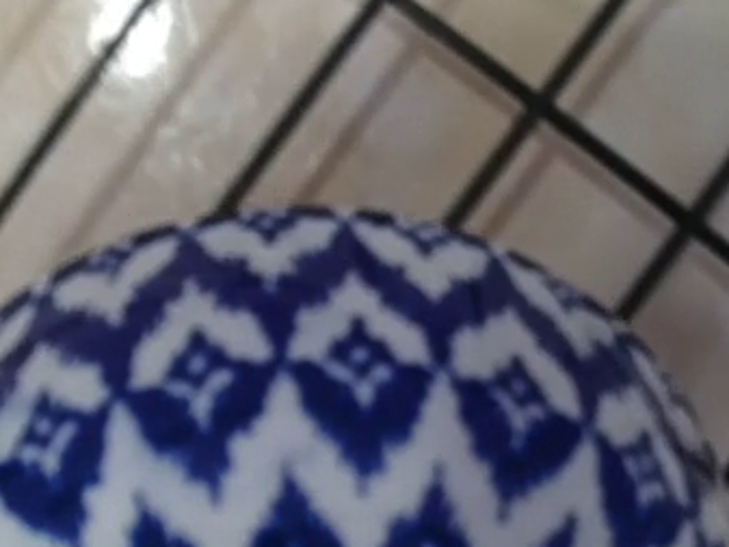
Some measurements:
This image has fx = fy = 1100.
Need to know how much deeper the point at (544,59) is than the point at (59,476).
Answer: 3.2 inches
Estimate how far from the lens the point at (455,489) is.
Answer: 3.5 inches
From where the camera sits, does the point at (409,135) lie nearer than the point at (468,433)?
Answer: nope
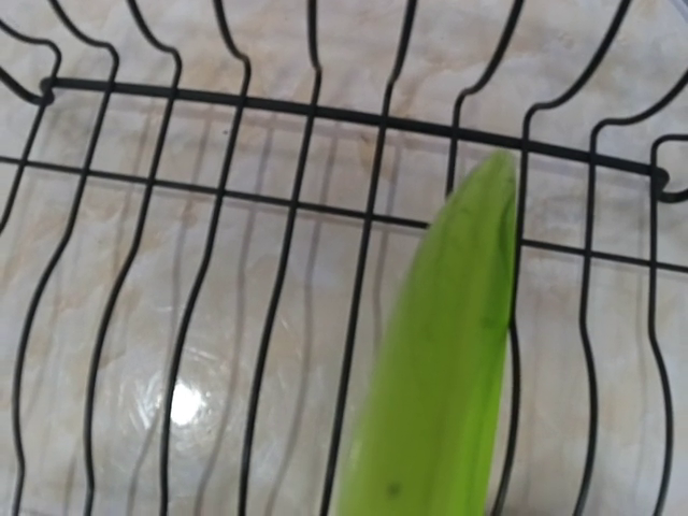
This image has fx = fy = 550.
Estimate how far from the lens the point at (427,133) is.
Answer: 8.6 inches
